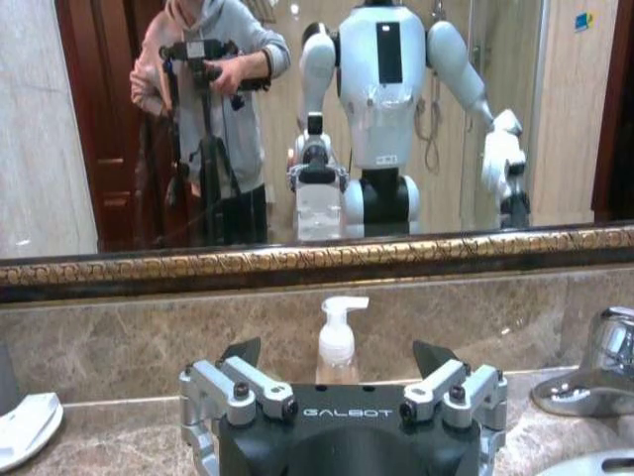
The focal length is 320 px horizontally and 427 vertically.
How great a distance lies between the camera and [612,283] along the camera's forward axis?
42.7 cm

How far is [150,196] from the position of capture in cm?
151.9

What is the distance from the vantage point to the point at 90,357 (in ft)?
1.428

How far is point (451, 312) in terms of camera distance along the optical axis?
43.1cm

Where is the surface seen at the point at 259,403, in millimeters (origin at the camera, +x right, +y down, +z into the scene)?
(-24, 46, 121)

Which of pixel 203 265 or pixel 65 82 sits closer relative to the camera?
pixel 203 265

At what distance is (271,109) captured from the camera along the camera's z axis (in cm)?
240.7

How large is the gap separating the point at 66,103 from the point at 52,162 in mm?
139

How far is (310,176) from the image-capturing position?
677mm

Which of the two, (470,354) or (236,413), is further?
(470,354)

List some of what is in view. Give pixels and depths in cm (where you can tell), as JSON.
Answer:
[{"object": "mirror", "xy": [119, 119]}, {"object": "soap bottle", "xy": [337, 338], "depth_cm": 33.1}]

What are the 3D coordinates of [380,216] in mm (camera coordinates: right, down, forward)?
(173, -52, 928)

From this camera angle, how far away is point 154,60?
49.24 inches

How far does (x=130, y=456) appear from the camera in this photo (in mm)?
375

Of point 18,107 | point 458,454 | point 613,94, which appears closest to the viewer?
point 458,454

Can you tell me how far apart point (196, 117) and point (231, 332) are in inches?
39.37

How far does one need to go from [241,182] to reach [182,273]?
0.949 metres

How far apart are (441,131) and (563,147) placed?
0.889 metres
